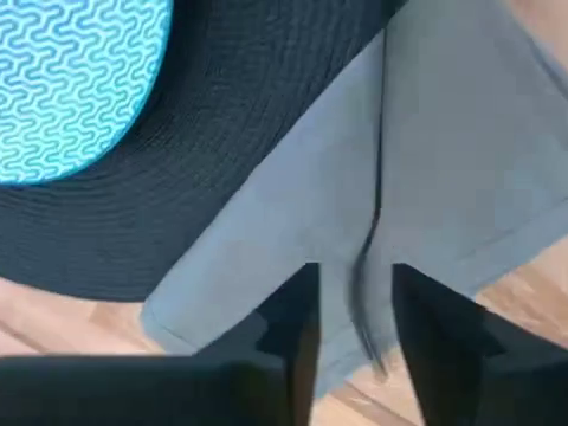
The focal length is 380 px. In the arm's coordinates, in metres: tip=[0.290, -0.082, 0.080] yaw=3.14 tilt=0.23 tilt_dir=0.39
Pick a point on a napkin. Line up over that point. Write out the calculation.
Napkin: pixel (479, 166)
Spot straight below the gripper: (384, 191)
Offset right in the picture ≈ 0.040 m
Offset up in the picture ≈ 0.013 m
Picture right, in the arm's axes = (cos(yaw), sin(yaw)) = (cos(3.14), sin(3.14)) = (-1.000, 0.002)
Picture up, in the arm's axes = (-sin(yaw), cos(yaw)) = (-0.002, -1.000)
Move = offset right · picture right + offset up · picture up = 0.040 · (-1.000, 0.002) + 0.013 · (-0.002, -1.000) = (-0.040, -0.013) m
New position = tip + move = (0.290, -0.082) + (-0.040, -0.013) = (0.250, -0.095) m
Distance to move = √((-0.040)² + (-0.013)²) = 0.042 m
Lined up before the move (within 0.02 m)? 0.042 ≥ 0.02, so no
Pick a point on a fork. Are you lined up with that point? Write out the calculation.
Fork: pixel (359, 283)
Spot straight below the gripper: (384, 191)
Offset right in the picture ≈ -0.010 m
Offset up in the picture ≈ -0.052 m
Picture right, in the arm's axes = (cos(yaw), sin(yaw)) = (cos(3.14), sin(3.14)) = (-1.000, 0.002)
Picture up, in the arm's axes = (-sin(yaw), cos(yaw)) = (-0.002, -1.000)
Move = offset right · picture right + offset up · picture up = -0.010 · (-1.000, 0.002) + (-0.052) · (-0.002, -1.000) = (0.010, 0.052) m
New position = tip + move = (0.290, -0.082) + (0.010, 0.052) = (0.300, -0.030) m
Distance to move = √(0.010² + 0.052²) = 0.053 m
Lined up (within 0.02 m)? 0.053 ≥ 0.02, so no
